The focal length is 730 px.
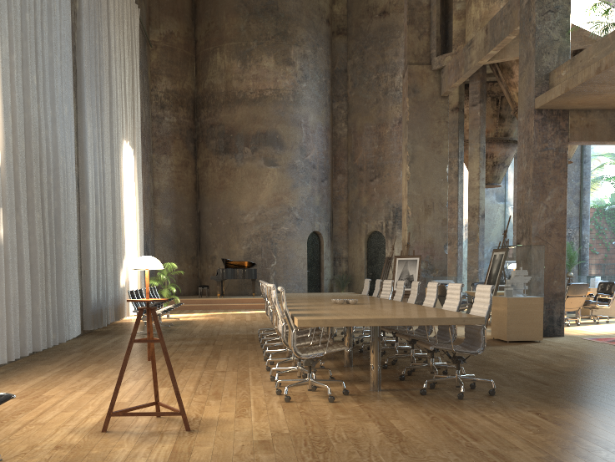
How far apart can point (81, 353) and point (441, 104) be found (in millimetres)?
12596

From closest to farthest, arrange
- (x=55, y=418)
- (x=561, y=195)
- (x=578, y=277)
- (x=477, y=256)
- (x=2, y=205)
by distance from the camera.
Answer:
(x=55, y=418) < (x=2, y=205) < (x=561, y=195) < (x=477, y=256) < (x=578, y=277)

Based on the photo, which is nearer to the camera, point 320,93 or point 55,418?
point 55,418

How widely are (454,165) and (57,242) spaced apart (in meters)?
12.5

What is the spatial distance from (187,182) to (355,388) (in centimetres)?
2047

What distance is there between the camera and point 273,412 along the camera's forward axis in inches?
233

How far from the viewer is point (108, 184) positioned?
16.0 metres

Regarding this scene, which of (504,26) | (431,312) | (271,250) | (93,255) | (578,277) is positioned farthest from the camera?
(578,277)

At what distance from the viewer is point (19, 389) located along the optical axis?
7.19 m

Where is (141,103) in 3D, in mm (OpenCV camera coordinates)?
(-5120, -3881, 23286)

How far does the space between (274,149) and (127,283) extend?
946cm

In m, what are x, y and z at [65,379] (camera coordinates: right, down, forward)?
(-2.65, 1.62, 7.87)

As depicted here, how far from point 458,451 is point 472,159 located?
15.2 metres

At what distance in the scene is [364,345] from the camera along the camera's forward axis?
37.3ft

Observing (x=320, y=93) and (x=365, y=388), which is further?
(x=320, y=93)

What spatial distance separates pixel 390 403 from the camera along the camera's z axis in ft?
20.6

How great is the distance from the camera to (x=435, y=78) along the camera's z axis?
19.9 m

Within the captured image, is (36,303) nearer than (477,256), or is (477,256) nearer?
(36,303)

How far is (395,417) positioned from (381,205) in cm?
2114

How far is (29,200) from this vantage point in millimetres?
10080

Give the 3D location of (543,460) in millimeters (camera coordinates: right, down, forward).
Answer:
(1437, 1387, 4327)

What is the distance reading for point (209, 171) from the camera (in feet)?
87.2

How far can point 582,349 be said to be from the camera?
34.6 ft
